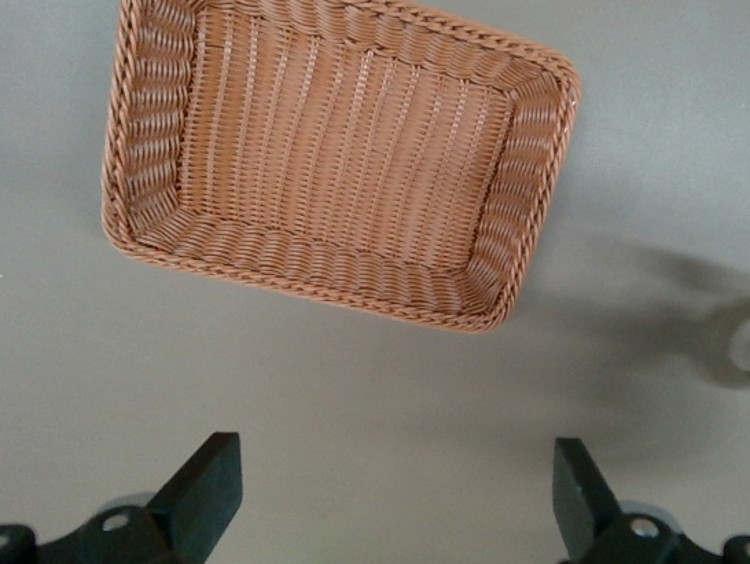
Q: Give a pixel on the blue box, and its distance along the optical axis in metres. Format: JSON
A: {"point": null, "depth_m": null}
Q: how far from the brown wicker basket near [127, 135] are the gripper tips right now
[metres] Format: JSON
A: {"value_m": 0.354}
